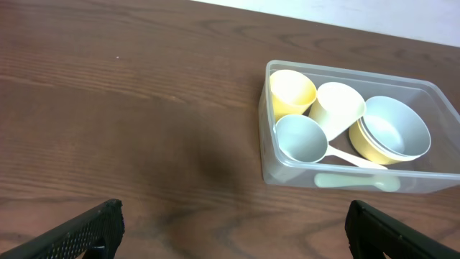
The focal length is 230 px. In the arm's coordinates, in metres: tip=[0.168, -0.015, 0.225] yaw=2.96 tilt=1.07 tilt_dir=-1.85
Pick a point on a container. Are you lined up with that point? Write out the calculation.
Container: pixel (427, 175)
Where the gripper would land if it went straight down: below the image
Error right in the image ≈ 0.281 m
Error up in the image ≈ 0.097 m
Image right, in the arm's axes = (cos(yaw), sin(yaw)) = (cos(2.96), sin(2.96)) = (-0.984, 0.181)
Image up, in the arm's axes = (-sin(yaw), cos(yaw)) = (-0.181, -0.984)
Move = error right · image right + error up · image up = 0.281 · (-0.984, 0.181) + 0.097 · (-0.181, -0.984) = (-0.294, -0.045) m
New position = tip + move = (0.168, -0.015) + (-0.294, -0.045) = (-0.126, -0.060) m
Distance to move = √((-0.294)² + (-0.045)²) = 0.297 m
Lined up (within 0.02 m)? 0.297 ≥ 0.02, so no
